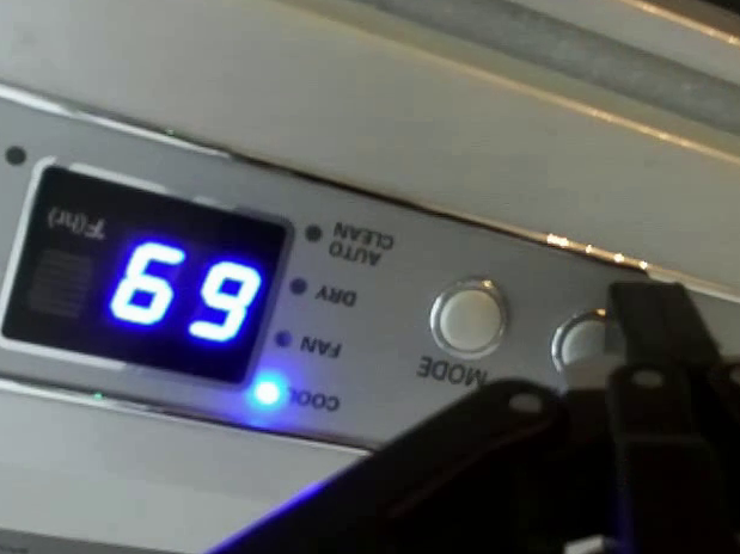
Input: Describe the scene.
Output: A silver-grey appliance control panel is seen upside down, with a digital display showing 69 in glowing blue digits. Beside it are mode labels with indicator lights and round white buttons. A dark gripper reaches in from the lower right, partly covering one button.
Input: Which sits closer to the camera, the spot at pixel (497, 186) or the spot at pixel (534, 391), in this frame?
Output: The spot at pixel (534, 391).
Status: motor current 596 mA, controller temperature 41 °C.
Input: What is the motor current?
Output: The motor current is 596 mA.
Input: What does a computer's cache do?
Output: It keeps frequently used data close at hand so it can be accessed faster.
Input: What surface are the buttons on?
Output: A silver-grey control panel.
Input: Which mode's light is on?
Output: The light next to COOL is on.
